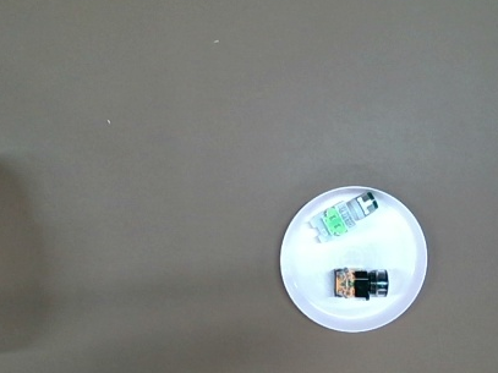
(1) need width of the plate seen at (388, 240)
Solution: 18.4 centimeters
